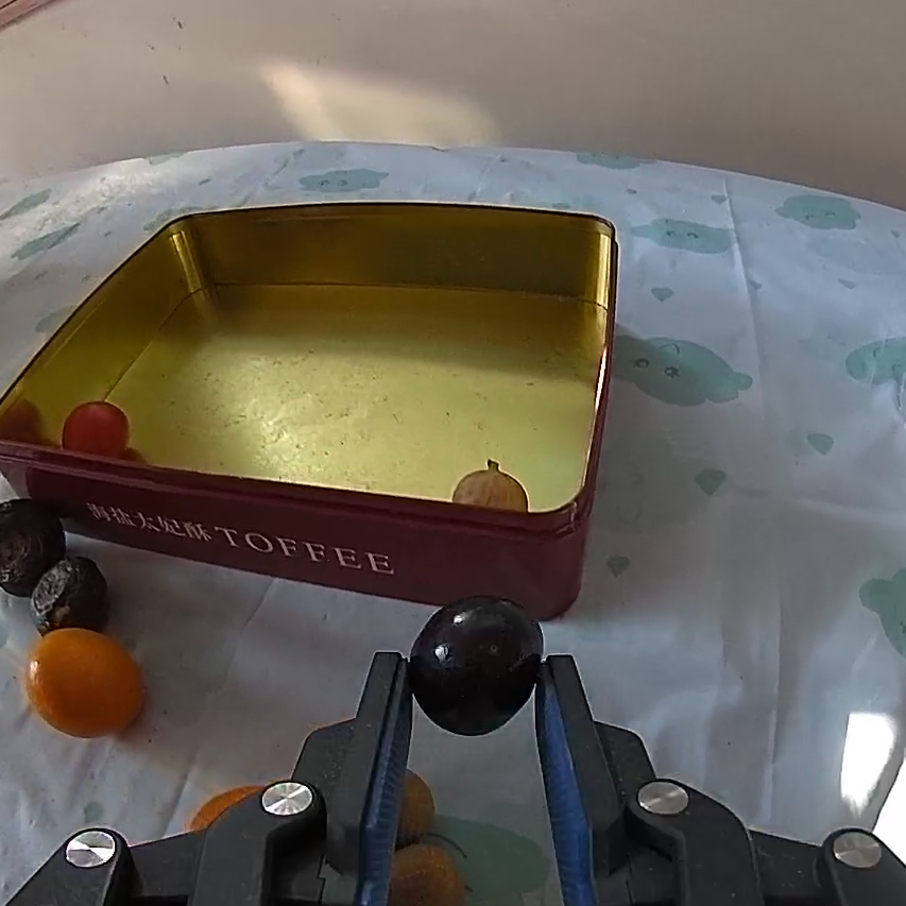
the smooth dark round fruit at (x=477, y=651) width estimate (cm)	2.3
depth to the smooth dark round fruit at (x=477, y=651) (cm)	11.2
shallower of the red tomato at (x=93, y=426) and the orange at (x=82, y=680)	orange
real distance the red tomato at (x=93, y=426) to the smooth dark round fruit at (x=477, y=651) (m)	0.212
